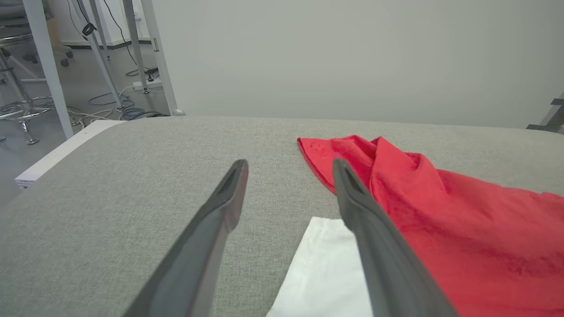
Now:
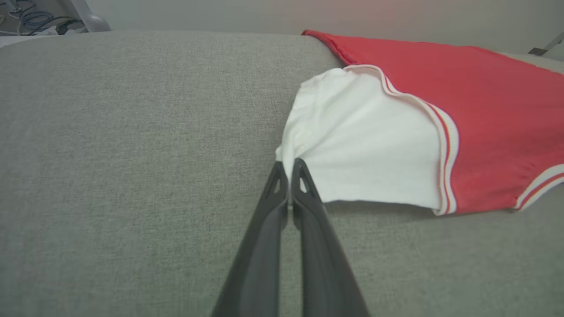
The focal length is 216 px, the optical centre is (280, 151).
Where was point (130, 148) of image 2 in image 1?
[199, 166]
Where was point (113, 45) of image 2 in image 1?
[195, 121]
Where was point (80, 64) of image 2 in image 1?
[177, 129]
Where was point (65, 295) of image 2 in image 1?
[154, 225]
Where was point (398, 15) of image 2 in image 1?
[392, 107]
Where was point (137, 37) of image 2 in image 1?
[208, 118]
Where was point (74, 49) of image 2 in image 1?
[174, 122]
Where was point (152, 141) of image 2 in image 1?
[210, 164]
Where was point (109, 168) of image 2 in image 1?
[187, 174]
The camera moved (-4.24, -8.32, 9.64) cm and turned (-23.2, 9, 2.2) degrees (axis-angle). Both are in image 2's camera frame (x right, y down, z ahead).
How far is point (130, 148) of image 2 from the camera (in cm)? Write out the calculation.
Match in image 1: (199, 166)
Lens distortion: small
Corrected for the turn = (199, 166) rotated by (23.2, -9, -2.2) degrees = (150, 77)
Shift in y = 77 - 148 = -71 px
Pixels from centre = 77 - 151 = -74 px
Depth = (focal length × move down - pixels from centre × move ahead) / shift = (216 × (-8.32) - (-74) × 9.64) / (-71) = (-1797.12 - (-713.36)) / (-71) = -1083.76 / (-71) = 15.3 cm
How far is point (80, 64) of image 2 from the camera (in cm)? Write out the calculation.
Match in image 1: (177, 129)
Lens distortion: too large to triangulate
Estimated depth ≈ 20.3 cm
